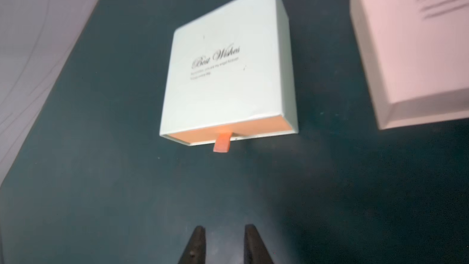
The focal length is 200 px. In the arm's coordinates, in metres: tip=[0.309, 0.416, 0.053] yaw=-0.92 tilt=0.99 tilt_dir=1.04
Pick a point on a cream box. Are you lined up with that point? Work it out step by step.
Cream box: pixel (430, 26)
Spot straight below the gripper: (258, 237)
Offset right in the image ≈ 0.097 m
Offset up in the image ≈ 0.077 m
Image right, in the arm's axes = (cos(yaw), sin(yaw)) = (cos(-0.92), sin(-0.92)) = (0.606, -0.796)
Image up, in the arm's axes = (-sin(yaw), cos(yaw)) = (0.796, 0.606)
Move = offset right · image right + offset up · image up = 0.097 · (0.606, -0.796) + 0.077 · (0.796, 0.606) = (0.120, -0.031) m
Target = tip + move = (0.309, 0.416) + (0.120, -0.031) = (0.429, 0.385) m
Length of the move = √(0.120² + (-0.031)²) = 0.124 m
Lined up (within 0.02 m)? 0.124 ≥ 0.02, so no
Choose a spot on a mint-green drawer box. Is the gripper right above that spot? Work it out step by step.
Mint-green drawer box: pixel (228, 62)
Spot straight below the gripper: (258, 237)
Offset right in the image ≈ 0.003 m
Offset up in the image ≈ 0.098 m
Image right, in the arm's axes = (cos(yaw), sin(yaw)) = (cos(-0.92), sin(-0.92)) = (0.606, -0.796)
Image up, in the arm's axes = (-sin(yaw), cos(yaw)) = (0.796, 0.606)
Move = offset right · image right + offset up · image up = 0.003 · (0.606, -0.796) + 0.098 · (0.796, 0.606) = (0.080, 0.057) m
Target = tip + move = (0.309, 0.416) + (0.080, 0.057) = (0.389, 0.473) m
Length of the move = √(0.080² + 0.057²) = 0.098 m
Lined up (within 0.02 m)? 0.098 ≥ 0.02, so no
